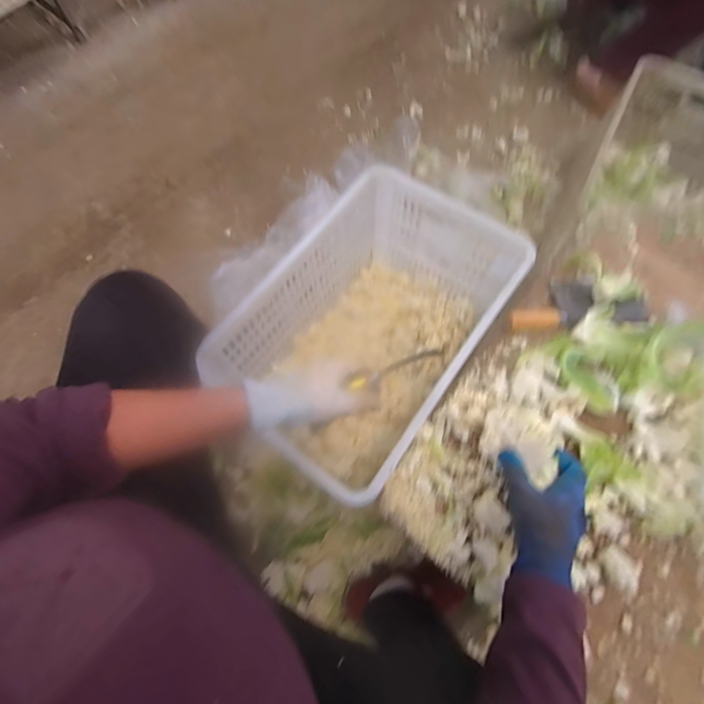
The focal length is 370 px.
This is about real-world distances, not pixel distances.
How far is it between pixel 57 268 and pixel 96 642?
1.053 m

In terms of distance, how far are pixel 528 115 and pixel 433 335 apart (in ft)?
3.025

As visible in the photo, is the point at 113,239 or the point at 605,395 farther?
the point at 113,239

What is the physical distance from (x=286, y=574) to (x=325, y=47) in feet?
5.241

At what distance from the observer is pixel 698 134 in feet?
3.366

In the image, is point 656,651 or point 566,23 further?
point 566,23

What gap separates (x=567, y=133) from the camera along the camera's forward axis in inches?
46.96

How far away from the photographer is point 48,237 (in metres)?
0.990

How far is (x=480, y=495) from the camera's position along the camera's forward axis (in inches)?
20.76

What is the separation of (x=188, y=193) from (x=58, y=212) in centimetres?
34.3

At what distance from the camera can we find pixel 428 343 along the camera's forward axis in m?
0.841

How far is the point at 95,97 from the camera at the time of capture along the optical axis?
1.187 meters

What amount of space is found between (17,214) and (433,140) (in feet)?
3.945

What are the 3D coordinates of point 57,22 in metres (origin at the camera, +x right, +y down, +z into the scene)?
(-1.023, -1.146, 1.289)

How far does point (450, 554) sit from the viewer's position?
0.497 metres

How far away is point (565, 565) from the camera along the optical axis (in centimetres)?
36.3

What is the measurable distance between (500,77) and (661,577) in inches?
58.72

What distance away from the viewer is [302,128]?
1205 millimetres

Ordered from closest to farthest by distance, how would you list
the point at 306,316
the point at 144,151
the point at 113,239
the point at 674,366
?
the point at 674,366
the point at 306,316
the point at 113,239
the point at 144,151

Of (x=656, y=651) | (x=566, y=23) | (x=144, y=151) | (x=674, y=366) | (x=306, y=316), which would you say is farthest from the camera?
(x=566, y=23)

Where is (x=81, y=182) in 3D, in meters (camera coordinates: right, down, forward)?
(-0.771, -0.483, 1.056)

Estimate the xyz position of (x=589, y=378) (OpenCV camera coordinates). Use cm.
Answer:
(37.6, 4.2, 58.7)

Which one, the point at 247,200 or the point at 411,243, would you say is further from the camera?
the point at 247,200
